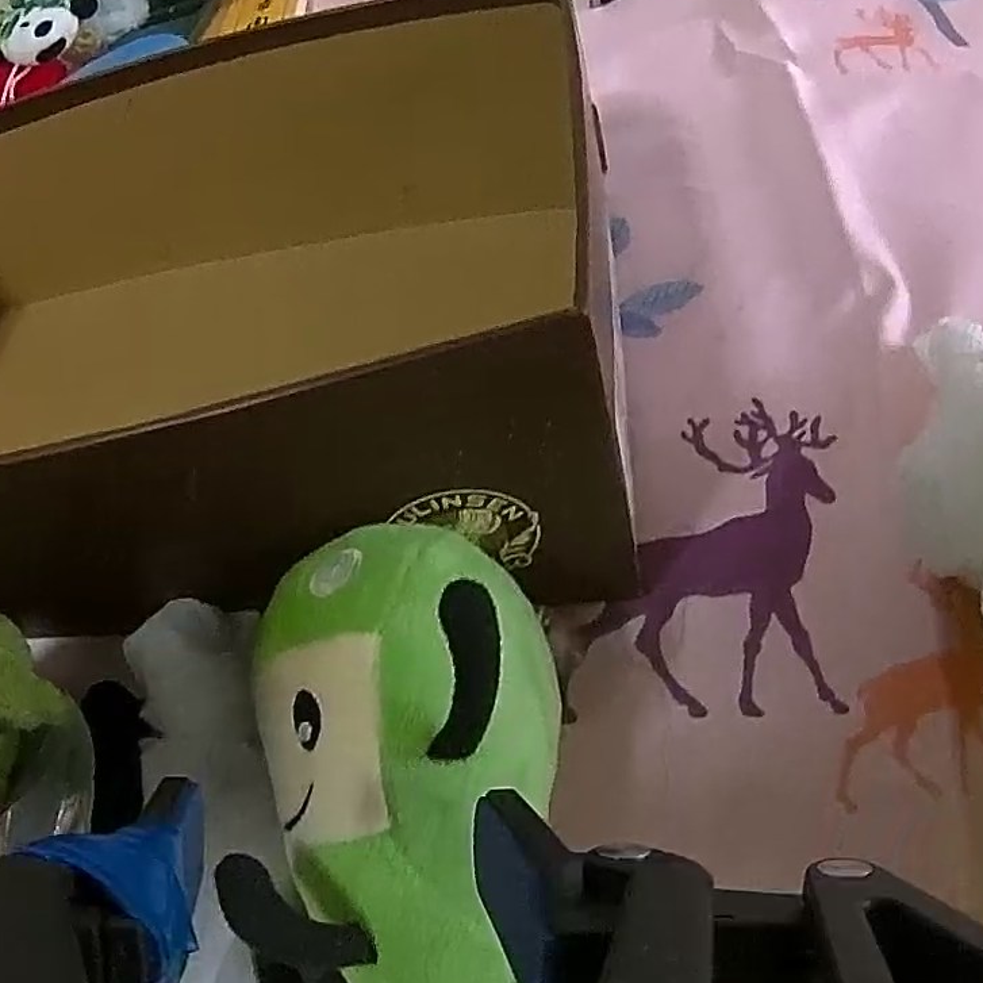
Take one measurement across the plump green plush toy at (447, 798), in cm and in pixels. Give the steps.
True span: about 6.3 cm
Opposite edges: (277, 814), (553, 789)
Span in the image = sqrt((553 - 277)^2 + (814 - 789)^2) = 277 px
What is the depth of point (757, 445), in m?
0.31
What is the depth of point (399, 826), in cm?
20.3
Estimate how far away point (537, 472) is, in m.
0.24
